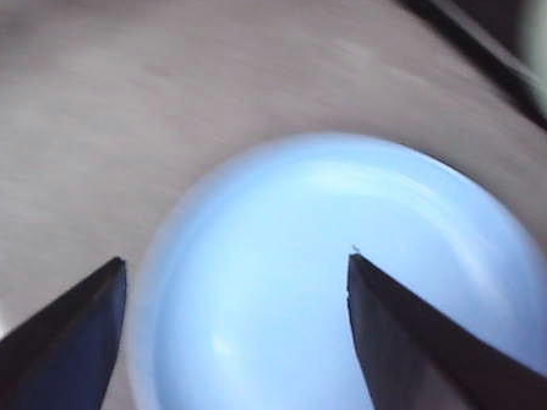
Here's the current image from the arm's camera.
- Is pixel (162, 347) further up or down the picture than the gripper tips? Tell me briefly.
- Pixel (162, 347) is further down in the picture.
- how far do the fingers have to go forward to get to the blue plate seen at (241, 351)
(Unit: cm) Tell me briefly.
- 12.3 cm or so.
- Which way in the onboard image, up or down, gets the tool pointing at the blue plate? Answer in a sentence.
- Nudge it down.
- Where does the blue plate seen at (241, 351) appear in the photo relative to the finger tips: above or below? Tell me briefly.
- In the photo, the blue plate seen at (241, 351) is below the finger tips.
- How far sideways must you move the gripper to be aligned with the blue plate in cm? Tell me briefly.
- Something like 0.3 cm right.
